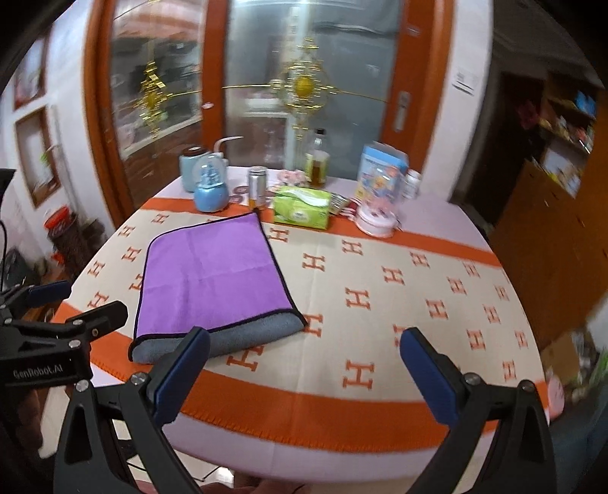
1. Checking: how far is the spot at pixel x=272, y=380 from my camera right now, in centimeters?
30.1 cm
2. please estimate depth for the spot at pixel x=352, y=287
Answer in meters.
0.445 m
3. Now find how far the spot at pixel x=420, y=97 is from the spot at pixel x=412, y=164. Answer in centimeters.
26.8 cm
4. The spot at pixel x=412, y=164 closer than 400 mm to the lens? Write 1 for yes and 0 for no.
0
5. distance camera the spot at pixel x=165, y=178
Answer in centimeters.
99.1 cm
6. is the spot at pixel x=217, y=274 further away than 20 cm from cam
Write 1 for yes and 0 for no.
1
